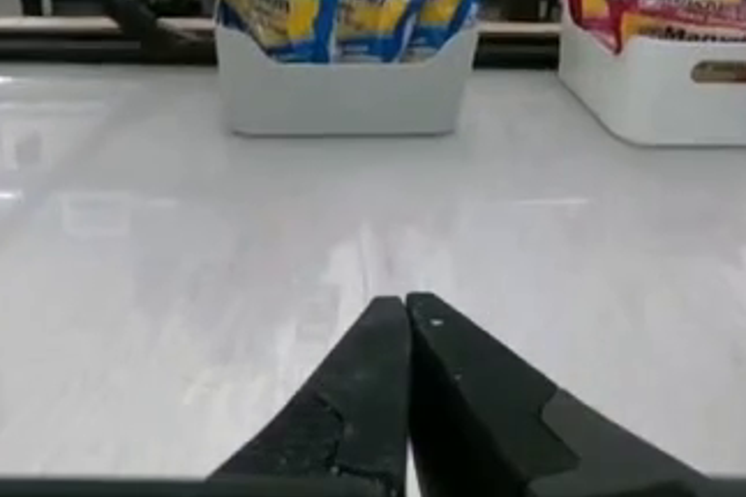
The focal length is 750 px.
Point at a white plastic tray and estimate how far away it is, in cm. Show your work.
Location: (285, 100)
Edges: (220, 79), (464, 81)
Size in the image = sqrt((464 - 220)^2 + (81 - 79)^2) = 244 px
Physical size ≈ 17.7 cm
Distance = focal length * physical size / size in the image = 750 * 17.7 / 244 = 54.4 cm
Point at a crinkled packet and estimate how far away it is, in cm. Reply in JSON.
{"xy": [280, 5], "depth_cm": 50.7}
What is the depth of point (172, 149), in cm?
52.9
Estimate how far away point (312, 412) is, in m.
0.07
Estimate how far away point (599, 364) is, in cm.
33.1
